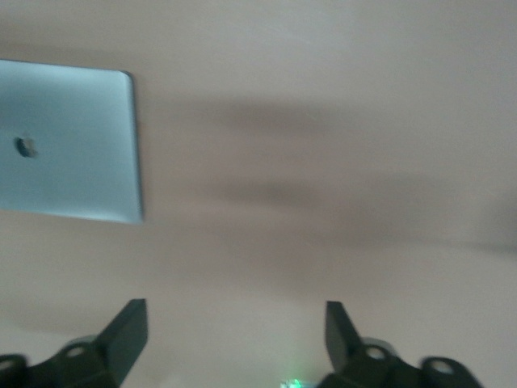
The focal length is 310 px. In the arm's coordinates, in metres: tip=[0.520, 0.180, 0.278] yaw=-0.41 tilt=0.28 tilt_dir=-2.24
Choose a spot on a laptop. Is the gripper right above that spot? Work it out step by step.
Laptop: at (65, 137)
Where the gripper would land: (265, 162)
Offset right in the picture ~ -0.267 m
Offset up in the picture ~ 0.033 m
Picture right, in the arm's axes = (cos(yaw), sin(yaw)) = (cos(-0.41), sin(-0.41)) = (0.917, -0.399)
Picture up, in the arm's axes = (-sin(yaw), cos(yaw)) = (0.399, 0.917)
Move = offset right * picture right + offset up * picture up = -0.267 * (0.917, -0.399) + 0.033 * (0.399, 0.917) = (-0.232, 0.137) m
New position = tip + move = (0.520, 0.180) + (-0.232, 0.137) = (0.288, 0.317) m
Length of the move = sqrt((-0.232)**2 + 0.137**2) = 0.269 m
Lined up (within 0.02 m)? 0.269 >= 0.02, so no
